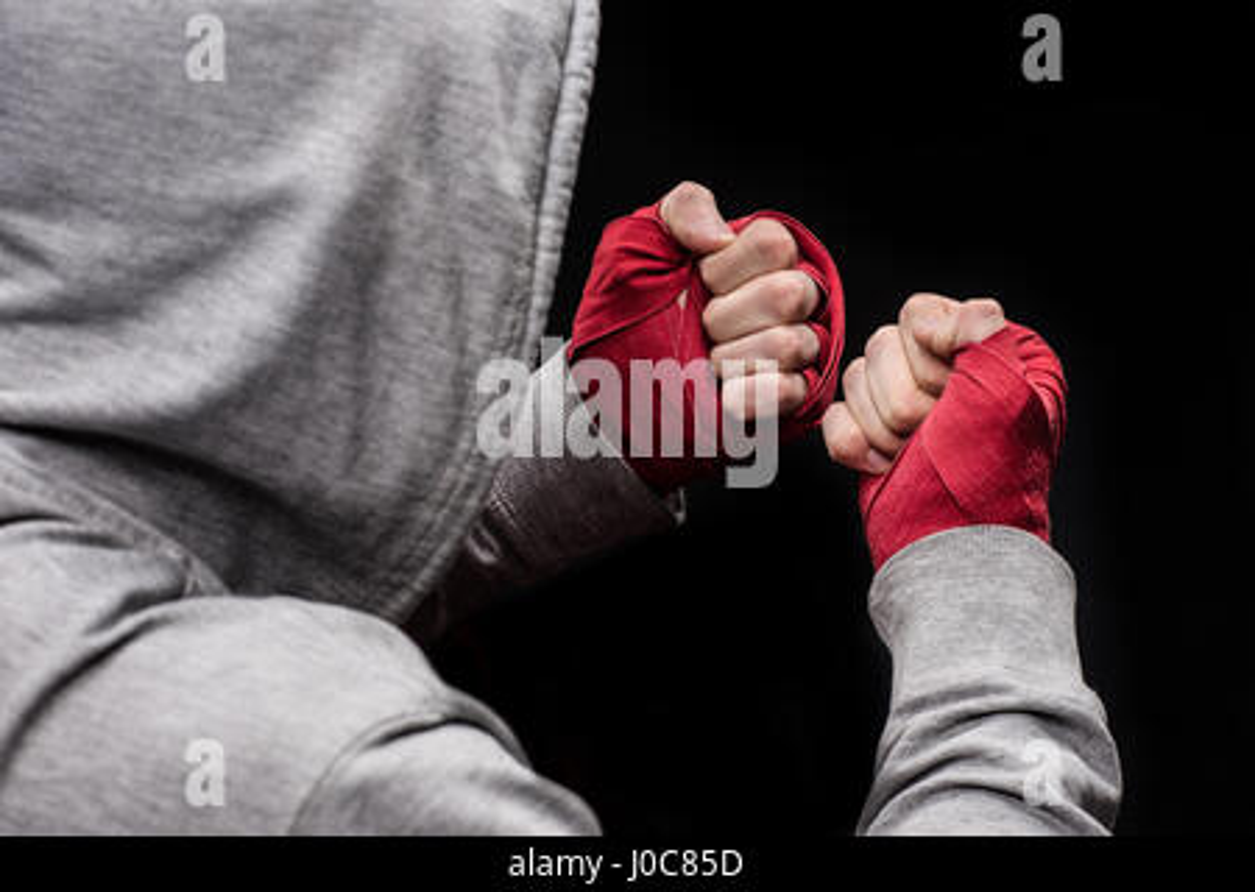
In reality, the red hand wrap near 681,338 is 12.7 cm wide.
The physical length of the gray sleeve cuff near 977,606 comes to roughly 9.2 cm.
